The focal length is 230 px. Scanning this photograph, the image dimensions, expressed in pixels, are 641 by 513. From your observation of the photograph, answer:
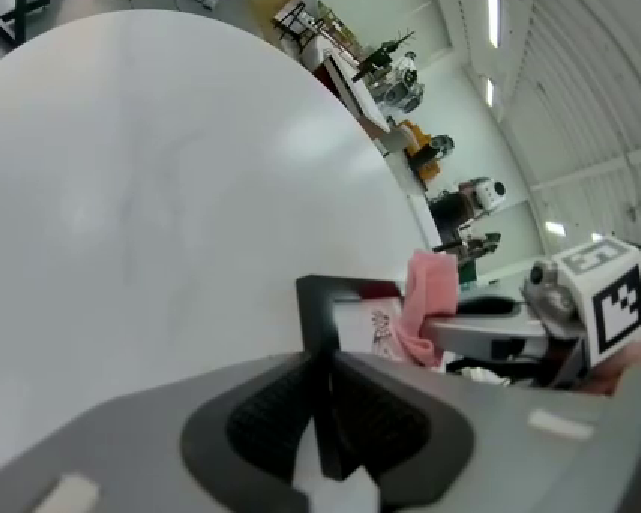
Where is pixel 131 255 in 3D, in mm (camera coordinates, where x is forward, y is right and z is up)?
(82, -83, -1)

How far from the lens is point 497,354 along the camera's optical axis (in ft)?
0.480

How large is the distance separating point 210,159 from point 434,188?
6349 millimetres

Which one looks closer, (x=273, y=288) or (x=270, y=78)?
(x=273, y=288)

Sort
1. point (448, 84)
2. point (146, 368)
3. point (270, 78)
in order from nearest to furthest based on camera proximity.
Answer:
point (146, 368) < point (270, 78) < point (448, 84)

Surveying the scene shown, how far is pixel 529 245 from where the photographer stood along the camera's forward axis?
14.900ft

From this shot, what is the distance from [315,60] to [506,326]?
12.288 ft

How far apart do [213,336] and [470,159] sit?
6.471 m

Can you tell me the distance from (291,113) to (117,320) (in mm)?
223

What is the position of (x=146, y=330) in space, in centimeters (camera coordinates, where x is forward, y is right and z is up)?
(8.2, -7.5, -3.3)

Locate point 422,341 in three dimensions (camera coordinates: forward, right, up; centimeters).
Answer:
(19.2, 9.3, -7.9)

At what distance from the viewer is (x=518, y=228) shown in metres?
4.608

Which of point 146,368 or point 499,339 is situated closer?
point 146,368

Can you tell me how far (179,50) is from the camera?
0.369ft

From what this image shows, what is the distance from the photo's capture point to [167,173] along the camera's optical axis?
101 mm

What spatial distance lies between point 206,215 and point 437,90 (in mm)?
6827

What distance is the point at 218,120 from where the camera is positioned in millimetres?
132

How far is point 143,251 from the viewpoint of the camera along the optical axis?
8.7 cm

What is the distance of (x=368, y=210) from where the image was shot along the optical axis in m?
0.264

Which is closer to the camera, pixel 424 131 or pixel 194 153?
pixel 194 153

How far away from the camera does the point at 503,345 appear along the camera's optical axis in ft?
0.477

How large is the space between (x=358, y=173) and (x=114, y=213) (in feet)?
0.838

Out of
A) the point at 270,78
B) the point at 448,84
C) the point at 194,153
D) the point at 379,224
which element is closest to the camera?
the point at 194,153
